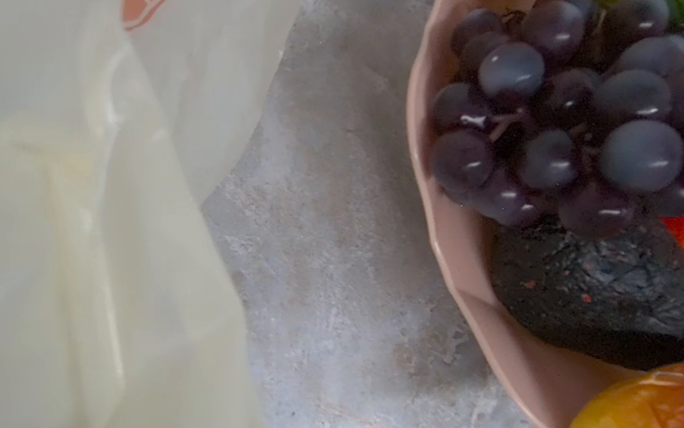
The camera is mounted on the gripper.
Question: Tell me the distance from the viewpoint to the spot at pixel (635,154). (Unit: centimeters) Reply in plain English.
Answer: The camera is separated from the spot at pixel (635,154) by 15.8 centimeters.

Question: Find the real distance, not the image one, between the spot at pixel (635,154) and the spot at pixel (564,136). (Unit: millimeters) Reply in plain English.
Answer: The 3D distance between the spot at pixel (635,154) and the spot at pixel (564,136) comes to 19 millimeters.

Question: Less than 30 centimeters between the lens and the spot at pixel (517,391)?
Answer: yes

